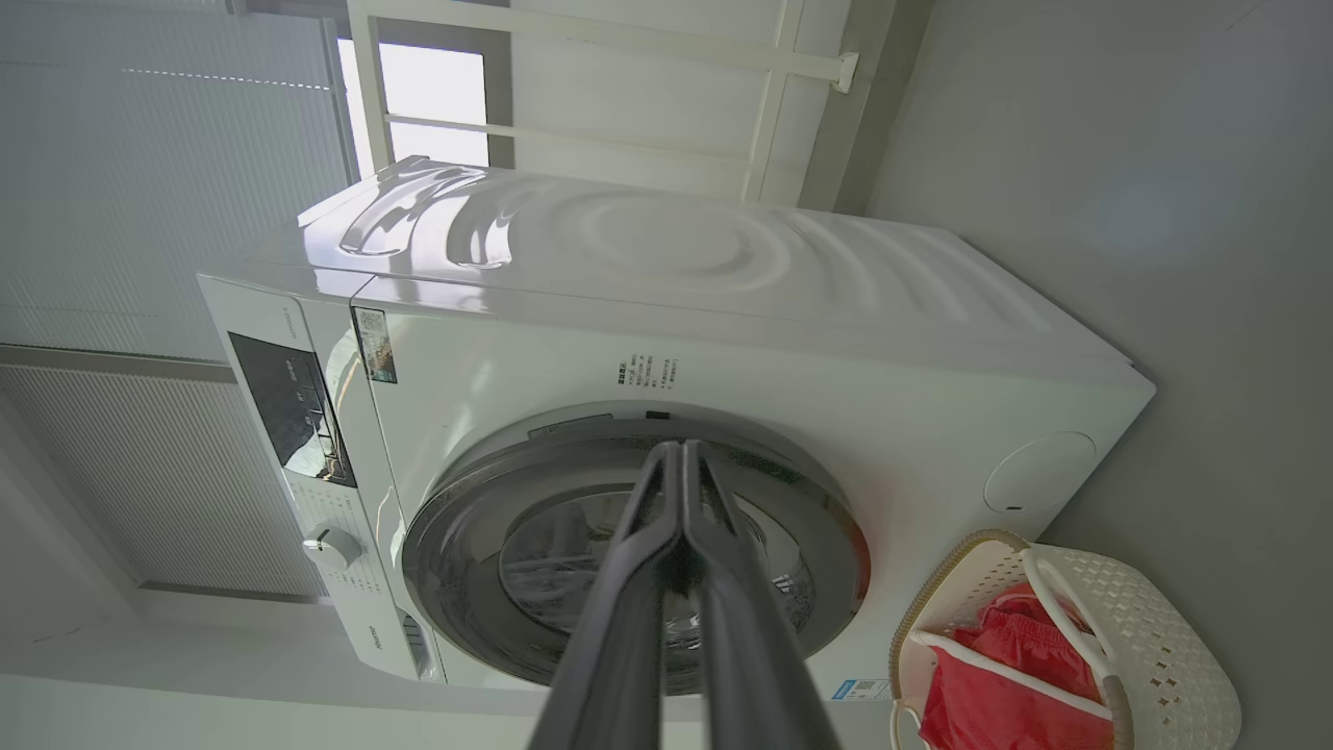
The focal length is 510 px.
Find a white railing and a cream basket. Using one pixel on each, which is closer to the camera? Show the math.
White railing: at (631, 38), depth ≈ 106.0 cm
Cream basket: at (1168, 694), depth ≈ 32.8 cm
Compare the depths: 32.8 < 106.0
Answer: cream basket
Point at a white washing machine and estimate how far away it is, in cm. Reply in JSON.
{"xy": [493, 324], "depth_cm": 39.8}
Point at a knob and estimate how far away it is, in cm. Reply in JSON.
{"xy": [330, 548], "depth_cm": 54.8}
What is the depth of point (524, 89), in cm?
117.0
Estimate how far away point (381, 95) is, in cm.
109.7
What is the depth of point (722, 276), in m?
0.51
